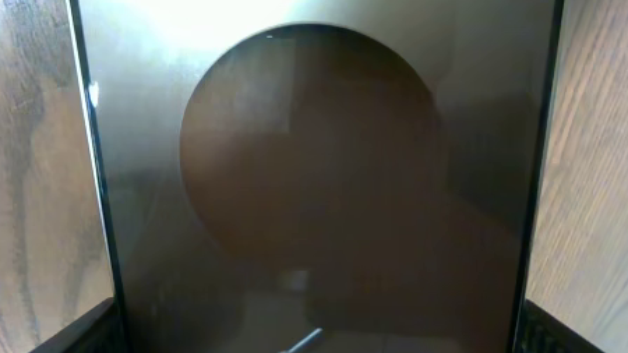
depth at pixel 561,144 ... 30.4 cm
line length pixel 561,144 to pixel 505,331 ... 25.7 cm
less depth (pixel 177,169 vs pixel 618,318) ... Pixel 177,169
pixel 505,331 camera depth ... 9.0 cm
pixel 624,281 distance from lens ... 44.7 cm
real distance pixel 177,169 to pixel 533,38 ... 6.5 cm
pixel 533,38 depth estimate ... 7.3 cm
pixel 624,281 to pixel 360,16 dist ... 50.1 cm
